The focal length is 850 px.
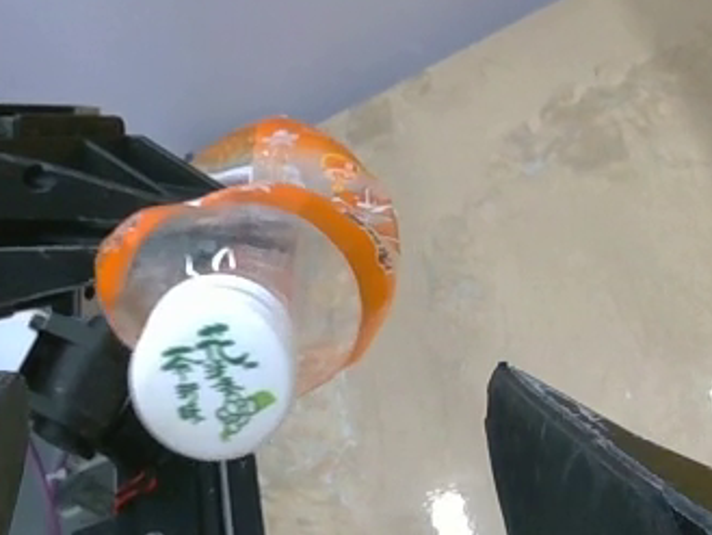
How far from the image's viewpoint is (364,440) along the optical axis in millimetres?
579

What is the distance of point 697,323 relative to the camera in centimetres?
52.6

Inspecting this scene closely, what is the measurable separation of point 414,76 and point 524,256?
0.225 meters

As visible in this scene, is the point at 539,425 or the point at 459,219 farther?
the point at 459,219

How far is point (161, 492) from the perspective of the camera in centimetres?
61.5

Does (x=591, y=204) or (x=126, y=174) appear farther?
(x=591, y=204)

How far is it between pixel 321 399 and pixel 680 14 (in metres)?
0.389

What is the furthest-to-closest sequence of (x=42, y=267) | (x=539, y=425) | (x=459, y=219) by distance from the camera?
(x=459, y=219)
(x=42, y=267)
(x=539, y=425)

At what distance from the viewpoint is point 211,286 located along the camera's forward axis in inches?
5.85

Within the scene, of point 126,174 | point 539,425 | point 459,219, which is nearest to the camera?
point 539,425

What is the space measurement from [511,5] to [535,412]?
27.15 inches

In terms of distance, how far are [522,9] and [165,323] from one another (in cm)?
68.5

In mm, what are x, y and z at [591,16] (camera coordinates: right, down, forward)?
(184, -198, 696)

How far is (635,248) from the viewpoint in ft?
1.872

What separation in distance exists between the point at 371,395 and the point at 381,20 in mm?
339

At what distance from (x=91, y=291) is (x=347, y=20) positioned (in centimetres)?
49.1

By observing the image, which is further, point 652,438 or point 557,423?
point 652,438

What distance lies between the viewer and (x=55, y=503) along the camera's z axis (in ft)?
2.168

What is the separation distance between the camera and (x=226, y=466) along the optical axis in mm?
617

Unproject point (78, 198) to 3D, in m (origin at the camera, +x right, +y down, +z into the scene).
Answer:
(-0.085, -0.021, 0.254)

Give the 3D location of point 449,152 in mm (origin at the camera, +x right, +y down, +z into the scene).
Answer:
(72, -90, 686)

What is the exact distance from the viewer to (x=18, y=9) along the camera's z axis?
2.211 ft

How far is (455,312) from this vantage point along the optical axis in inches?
23.72
